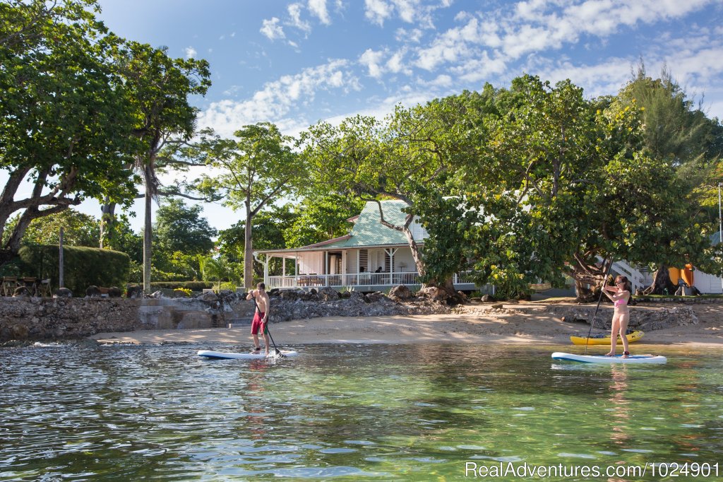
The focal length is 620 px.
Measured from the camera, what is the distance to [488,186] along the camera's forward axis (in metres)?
29.2

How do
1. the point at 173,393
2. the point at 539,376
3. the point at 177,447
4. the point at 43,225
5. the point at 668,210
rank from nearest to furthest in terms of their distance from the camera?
the point at 177,447 → the point at 173,393 → the point at 539,376 → the point at 668,210 → the point at 43,225

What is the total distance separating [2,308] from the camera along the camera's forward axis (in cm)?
2194

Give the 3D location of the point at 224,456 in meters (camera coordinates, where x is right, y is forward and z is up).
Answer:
(-1.35, 6.11, -2.11)

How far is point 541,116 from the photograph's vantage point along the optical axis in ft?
87.2

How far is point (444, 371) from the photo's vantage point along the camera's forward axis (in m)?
13.1

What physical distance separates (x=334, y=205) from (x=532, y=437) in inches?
1799

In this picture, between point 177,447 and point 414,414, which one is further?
point 414,414

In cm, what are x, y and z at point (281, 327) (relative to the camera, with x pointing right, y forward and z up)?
(-319, 2481, -345)

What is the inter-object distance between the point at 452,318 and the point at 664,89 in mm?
22139

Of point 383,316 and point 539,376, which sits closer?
point 539,376

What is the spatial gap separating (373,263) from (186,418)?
3446 cm

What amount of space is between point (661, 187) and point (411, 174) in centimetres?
1242

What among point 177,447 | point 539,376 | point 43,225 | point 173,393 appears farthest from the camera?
point 43,225

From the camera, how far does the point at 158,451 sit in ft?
20.7

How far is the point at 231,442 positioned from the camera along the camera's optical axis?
669cm

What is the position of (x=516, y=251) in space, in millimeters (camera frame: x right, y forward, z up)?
(6303, 25328, -416)

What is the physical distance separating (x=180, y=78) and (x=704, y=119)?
34.6 meters

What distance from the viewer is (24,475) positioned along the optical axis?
215 inches

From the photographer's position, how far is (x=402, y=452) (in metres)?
6.20

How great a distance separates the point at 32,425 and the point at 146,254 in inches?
1009

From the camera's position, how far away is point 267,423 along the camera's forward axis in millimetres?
7684

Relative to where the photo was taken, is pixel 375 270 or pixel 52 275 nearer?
pixel 52 275
